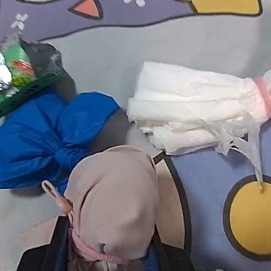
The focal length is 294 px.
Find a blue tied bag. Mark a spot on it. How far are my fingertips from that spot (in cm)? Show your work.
Where the fingertips would meet: pixel (108, 230), depth ≈ 12.9 cm
Blue tied bag: pixel (44, 140), depth ≈ 17.2 cm
Ahead = object depth - fingertip depth = 17.2 - 12.9 = 4.3 cm
Right of the fingertips ≈ -3.7 cm
Down from the fingertips ≈ -4.2 cm
Straight-line distance = √(ahead² + right² + down²) = √(4.3² + (-3.7)² + (-4.2)²) = 7.1 cm
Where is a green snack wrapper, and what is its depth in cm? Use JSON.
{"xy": [6, 78], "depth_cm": 18.2}
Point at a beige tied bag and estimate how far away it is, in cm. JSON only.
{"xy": [111, 193], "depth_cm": 10.3}
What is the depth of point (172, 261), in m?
0.09
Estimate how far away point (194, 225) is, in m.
0.16
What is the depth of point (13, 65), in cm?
18.1
